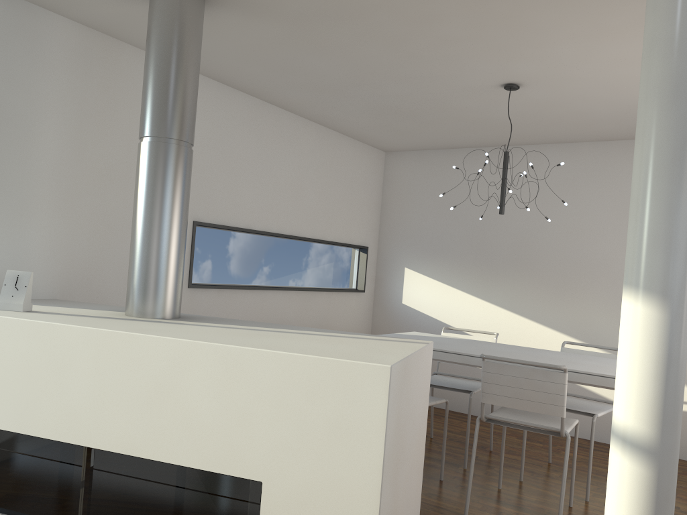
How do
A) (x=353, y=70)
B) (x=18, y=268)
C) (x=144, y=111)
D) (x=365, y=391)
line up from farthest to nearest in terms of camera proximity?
(x=353, y=70) → (x=18, y=268) → (x=144, y=111) → (x=365, y=391)

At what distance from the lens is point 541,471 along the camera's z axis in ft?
11.6

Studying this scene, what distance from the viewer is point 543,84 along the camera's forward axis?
3252 mm

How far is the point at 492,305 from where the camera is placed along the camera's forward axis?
4806mm

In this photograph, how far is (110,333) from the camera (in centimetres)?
192

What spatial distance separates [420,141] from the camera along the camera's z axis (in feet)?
15.9

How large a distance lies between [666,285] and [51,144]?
2.67 m

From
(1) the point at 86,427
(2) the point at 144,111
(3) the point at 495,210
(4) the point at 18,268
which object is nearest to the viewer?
(1) the point at 86,427

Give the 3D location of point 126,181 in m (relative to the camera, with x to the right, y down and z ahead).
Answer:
(-1.16, -0.49, 3.19)

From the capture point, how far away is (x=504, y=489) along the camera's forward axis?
3.16 m

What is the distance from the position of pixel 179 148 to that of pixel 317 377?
3.95ft

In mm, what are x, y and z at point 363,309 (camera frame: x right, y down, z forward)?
(176, 324, 5284)

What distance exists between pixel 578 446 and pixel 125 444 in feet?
10.9

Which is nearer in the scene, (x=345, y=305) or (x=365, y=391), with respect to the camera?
(x=365, y=391)

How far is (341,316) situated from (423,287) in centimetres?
76

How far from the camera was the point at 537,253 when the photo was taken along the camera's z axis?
4622 millimetres

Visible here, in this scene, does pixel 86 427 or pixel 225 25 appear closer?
pixel 86 427

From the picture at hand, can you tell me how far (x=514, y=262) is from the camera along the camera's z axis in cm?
472

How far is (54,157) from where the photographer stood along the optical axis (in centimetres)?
285

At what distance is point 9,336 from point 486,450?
2.91m

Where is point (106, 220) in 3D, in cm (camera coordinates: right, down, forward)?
(-124, -28, 311)

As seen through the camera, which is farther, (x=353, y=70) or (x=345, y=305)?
(x=345, y=305)

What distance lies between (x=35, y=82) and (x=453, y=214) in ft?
10.8
